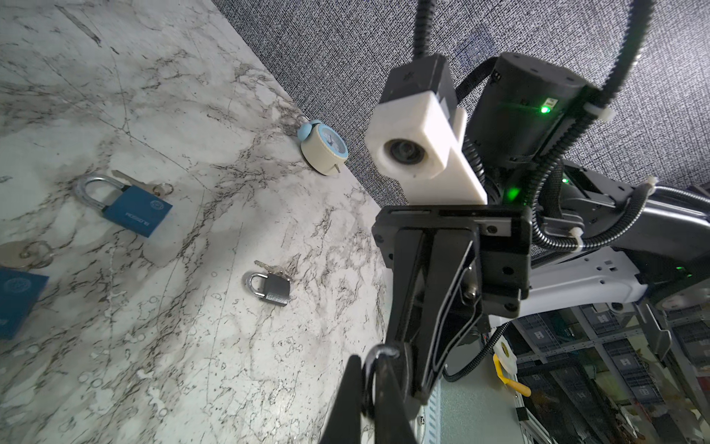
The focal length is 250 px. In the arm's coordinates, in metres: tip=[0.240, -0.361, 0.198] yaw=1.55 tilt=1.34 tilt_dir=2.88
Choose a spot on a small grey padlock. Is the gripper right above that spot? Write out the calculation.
Small grey padlock: at (269, 286)
Going straight down, the gripper lands at: (363, 371)
Gap right in the picture ~ 0.029 m, after correcting for the viewing angle (in raw pixels, the point is left of the landing spot)
Gap up in the picture ~ 0.127 m
Picture right, in the arm's axes = (cos(yaw), sin(yaw)) = (cos(1.55), sin(1.55)) = (0.021, 1.000)
Picture up, in the arm's axes = (-sin(yaw), cos(yaw)) = (-1.000, 0.021)
Move = gap right * picture right + gap up * picture up = 0.029 * (0.021, 1.000) + 0.127 * (-1.000, 0.021) = (-0.126, 0.032) m
Goal = tip + move = (0.240, -0.361) + (-0.126, 0.032) = (0.114, -0.329) m
Length of the move = sqrt((-0.126)**2 + 0.032**2) = 0.130 m
Lined up (within 0.02 m)? 0.130 >= 0.02, so no
